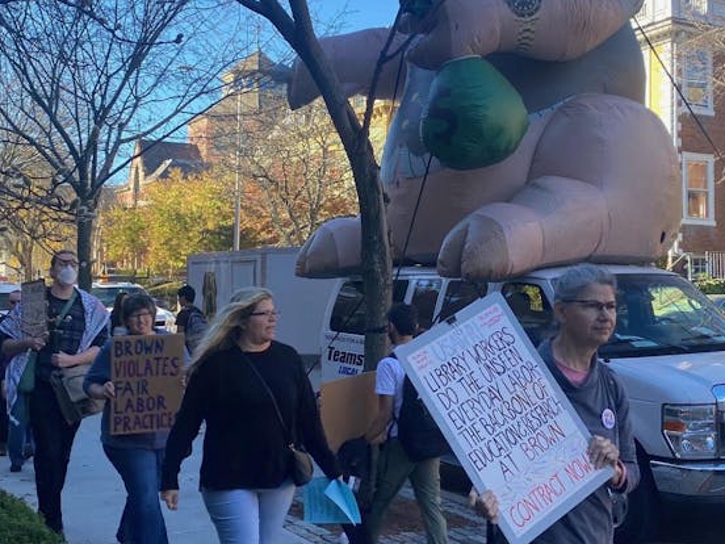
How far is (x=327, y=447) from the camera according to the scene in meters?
4.93

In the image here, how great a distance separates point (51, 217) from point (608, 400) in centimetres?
244

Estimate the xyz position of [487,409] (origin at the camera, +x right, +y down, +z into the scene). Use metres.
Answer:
(0.41, 0.44, 3.50)

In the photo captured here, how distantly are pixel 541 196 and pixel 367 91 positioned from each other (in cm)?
287

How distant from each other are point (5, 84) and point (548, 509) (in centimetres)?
1282

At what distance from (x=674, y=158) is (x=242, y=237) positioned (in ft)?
100

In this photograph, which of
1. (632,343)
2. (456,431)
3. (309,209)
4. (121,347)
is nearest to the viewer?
(456,431)

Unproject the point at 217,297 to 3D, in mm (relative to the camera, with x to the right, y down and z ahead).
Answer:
(-2766, 482, 20716)

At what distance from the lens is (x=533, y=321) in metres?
8.04

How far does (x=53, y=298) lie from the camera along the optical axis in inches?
275

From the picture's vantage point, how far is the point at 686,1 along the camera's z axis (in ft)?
67.8

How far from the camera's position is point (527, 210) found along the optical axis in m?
8.45

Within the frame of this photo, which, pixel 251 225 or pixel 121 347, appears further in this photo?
pixel 251 225

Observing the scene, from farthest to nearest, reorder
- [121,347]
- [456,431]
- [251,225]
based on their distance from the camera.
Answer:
1. [251,225]
2. [121,347]
3. [456,431]

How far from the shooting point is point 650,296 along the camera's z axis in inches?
324

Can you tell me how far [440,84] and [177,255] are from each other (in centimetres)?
3285

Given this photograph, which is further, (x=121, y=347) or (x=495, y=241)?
(x=495, y=241)

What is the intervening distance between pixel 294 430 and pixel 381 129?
2656cm

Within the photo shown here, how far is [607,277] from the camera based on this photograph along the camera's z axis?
3504 millimetres

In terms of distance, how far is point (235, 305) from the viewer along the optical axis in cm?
470

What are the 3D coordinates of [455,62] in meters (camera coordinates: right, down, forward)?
(0.70, -1.58, 8.07)

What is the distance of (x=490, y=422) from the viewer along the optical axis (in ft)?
11.4

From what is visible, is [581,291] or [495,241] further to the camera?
[495,241]
